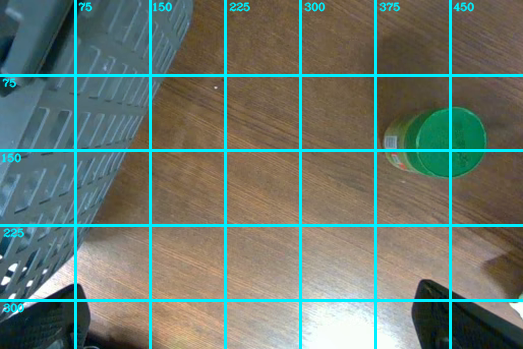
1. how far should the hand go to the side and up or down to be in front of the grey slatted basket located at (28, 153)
To aim the arm at the grey slatted basket located at (28, 153), jog it 11.4 cm to the left and 1.3 cm up.
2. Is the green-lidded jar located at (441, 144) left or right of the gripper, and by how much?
For the fingers to line up with the green-lidded jar located at (441, 144), the hand should shift 17.3 cm to the right.
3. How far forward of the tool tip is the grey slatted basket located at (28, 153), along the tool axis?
The forward distance from the fingertips along the gripper's pointing direction to the grey slatted basket located at (28, 153) is 8.6 cm.
